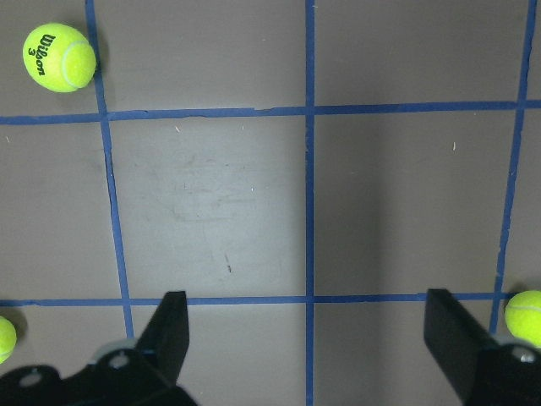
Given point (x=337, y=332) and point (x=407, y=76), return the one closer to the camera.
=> Point (x=407, y=76)
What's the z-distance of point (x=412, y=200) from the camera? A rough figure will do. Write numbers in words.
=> Nineteen inches
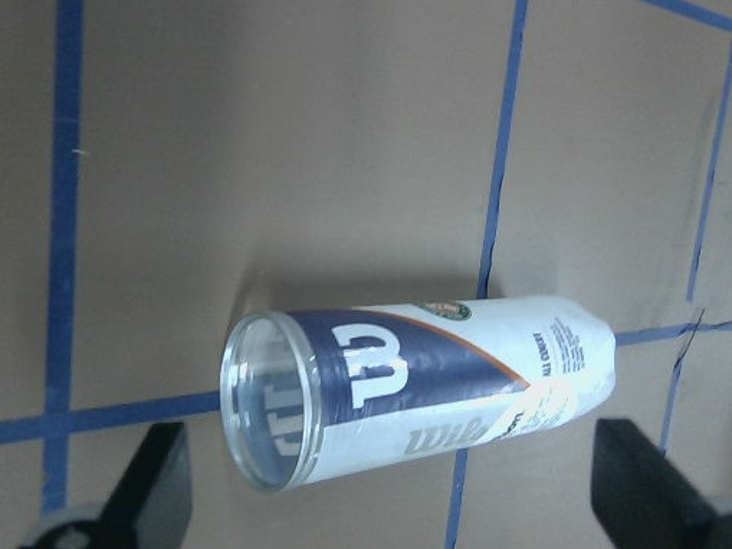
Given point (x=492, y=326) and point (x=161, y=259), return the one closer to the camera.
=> Point (x=161, y=259)
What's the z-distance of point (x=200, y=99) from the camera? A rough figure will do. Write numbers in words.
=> Eleven inches
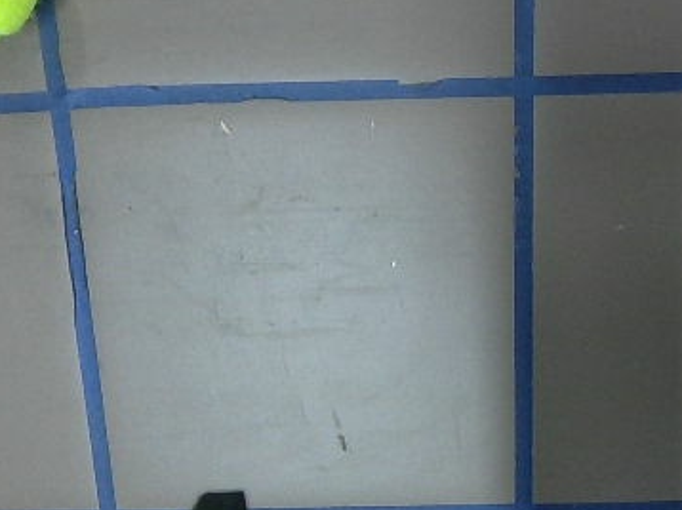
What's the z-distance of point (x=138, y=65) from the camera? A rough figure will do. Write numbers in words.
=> Nineteen inches
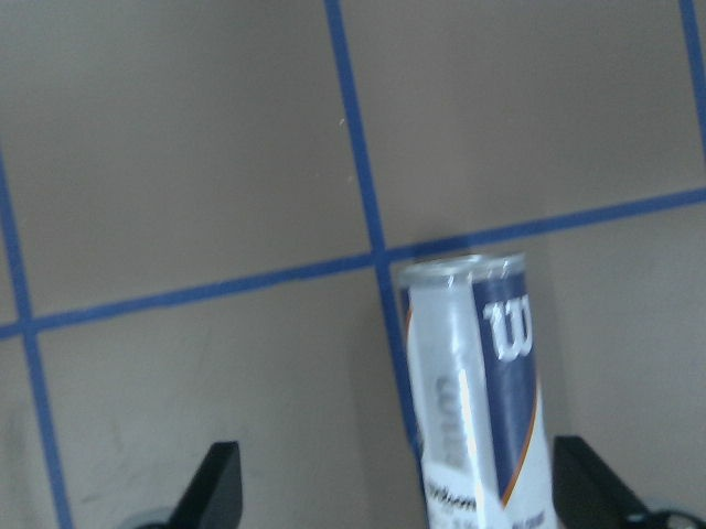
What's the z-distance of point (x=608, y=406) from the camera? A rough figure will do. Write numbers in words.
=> Fourteen inches
